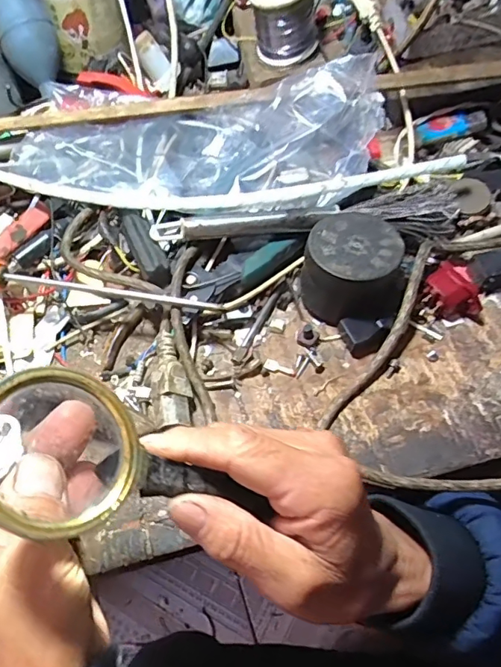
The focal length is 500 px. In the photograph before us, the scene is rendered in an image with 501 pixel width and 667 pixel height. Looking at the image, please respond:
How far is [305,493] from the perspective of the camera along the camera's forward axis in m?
0.202

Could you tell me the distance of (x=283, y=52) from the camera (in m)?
0.463

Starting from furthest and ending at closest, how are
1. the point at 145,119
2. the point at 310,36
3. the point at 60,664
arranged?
the point at 310,36 → the point at 145,119 → the point at 60,664

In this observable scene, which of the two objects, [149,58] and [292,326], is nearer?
[292,326]

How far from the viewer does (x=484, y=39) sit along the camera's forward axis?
1.496ft

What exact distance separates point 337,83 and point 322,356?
0.178 meters

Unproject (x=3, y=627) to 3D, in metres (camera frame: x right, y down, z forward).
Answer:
(-0.106, 0.127, 0.190)

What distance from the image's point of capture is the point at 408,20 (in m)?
0.452

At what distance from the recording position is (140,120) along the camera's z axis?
1.342ft

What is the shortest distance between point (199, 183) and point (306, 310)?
0.123 metres

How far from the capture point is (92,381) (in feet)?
0.667

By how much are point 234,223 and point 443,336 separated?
15.7 cm

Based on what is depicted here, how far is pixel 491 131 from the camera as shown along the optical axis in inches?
17.25

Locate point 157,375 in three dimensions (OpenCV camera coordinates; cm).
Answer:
(-6.0, 2.8, 31.2)

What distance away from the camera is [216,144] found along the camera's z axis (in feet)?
1.306

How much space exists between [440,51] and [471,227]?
0.535 ft

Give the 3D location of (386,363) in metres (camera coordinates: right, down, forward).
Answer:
(0.084, 0.022, 0.332)

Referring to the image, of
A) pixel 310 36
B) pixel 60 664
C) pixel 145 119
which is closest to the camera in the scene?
pixel 60 664

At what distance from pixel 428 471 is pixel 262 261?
0.172 meters

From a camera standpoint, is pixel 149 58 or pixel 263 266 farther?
pixel 149 58

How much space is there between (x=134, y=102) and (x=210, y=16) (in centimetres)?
17.3

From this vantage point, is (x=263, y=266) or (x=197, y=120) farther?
(x=197, y=120)

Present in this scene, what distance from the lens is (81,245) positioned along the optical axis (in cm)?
38.5
